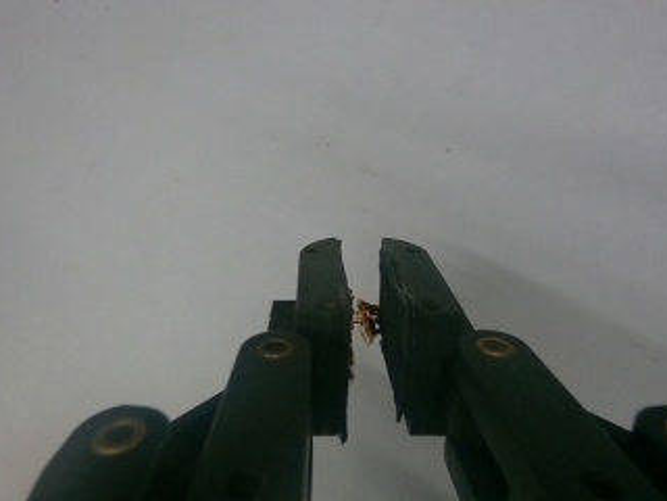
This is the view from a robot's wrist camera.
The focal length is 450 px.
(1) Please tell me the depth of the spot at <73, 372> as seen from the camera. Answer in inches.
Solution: About 6.2 in.
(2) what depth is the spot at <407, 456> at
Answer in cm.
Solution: Roughly 12.1 cm from the viewpoint.
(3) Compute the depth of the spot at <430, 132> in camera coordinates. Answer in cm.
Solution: That's 15.6 cm.
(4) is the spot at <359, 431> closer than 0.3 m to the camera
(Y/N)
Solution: Y.
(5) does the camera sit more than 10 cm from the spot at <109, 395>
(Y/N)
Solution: Y.
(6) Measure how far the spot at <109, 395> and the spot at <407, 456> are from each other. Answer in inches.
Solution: About 4.0 in, straight-line.
